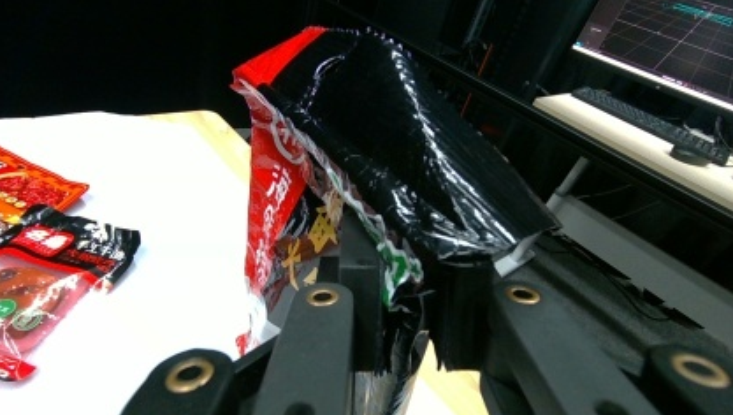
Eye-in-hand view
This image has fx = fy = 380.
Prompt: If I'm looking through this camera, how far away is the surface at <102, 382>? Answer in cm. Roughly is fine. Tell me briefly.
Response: 29 centimetres, roughly.

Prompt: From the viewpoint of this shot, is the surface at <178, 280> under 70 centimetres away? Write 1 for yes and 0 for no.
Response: 1

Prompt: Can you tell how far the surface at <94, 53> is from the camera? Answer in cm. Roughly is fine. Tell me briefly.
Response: Looks like 105 centimetres.

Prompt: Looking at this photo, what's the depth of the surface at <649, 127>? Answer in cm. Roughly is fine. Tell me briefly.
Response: The depth is 109 centimetres.

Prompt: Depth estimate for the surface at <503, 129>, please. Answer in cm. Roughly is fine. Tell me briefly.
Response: Around 151 centimetres.

